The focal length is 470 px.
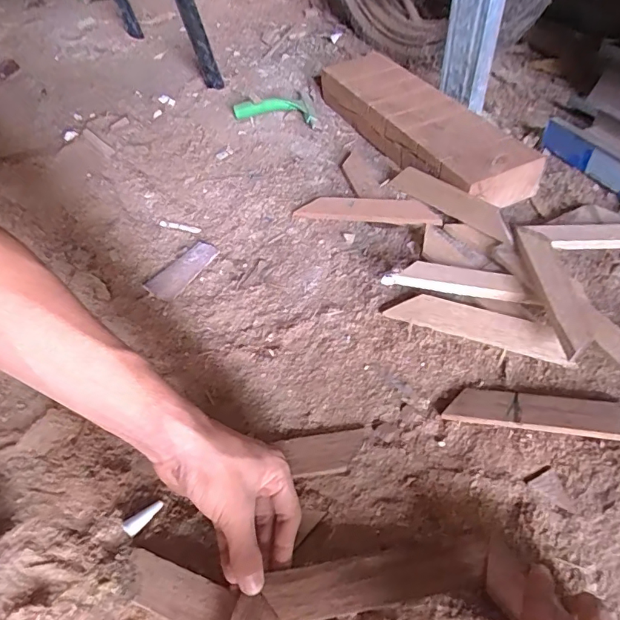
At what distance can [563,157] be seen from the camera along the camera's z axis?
0.75 meters

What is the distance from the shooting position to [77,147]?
82.2 cm

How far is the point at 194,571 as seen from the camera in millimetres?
381

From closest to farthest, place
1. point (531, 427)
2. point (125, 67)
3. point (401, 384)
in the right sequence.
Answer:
point (531, 427) < point (401, 384) < point (125, 67)

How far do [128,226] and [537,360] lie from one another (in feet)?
1.90

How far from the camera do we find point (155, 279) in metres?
0.62

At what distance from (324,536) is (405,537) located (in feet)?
0.22

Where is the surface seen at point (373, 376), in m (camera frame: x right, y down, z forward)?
(0.067, 0.071, 0.502)

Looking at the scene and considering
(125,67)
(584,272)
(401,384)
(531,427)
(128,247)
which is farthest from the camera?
(125,67)

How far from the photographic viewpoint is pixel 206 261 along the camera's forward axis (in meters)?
0.64

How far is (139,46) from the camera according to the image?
1212 millimetres

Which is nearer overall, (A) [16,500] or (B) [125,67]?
(A) [16,500]

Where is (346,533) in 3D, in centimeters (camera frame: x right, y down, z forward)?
(3.1, 18.9, 39.9)

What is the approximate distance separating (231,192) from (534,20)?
27.11 inches

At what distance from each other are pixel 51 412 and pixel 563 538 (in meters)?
0.49

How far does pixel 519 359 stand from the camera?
50.0cm

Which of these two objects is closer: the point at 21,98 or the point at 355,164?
the point at 355,164

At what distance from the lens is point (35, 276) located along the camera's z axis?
0.33 m

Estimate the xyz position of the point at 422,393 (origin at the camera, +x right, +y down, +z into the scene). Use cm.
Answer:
(11.6, 8.5, 48.3)

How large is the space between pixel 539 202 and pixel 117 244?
0.62m

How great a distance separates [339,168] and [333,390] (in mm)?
427

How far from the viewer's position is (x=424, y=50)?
108.1 centimetres
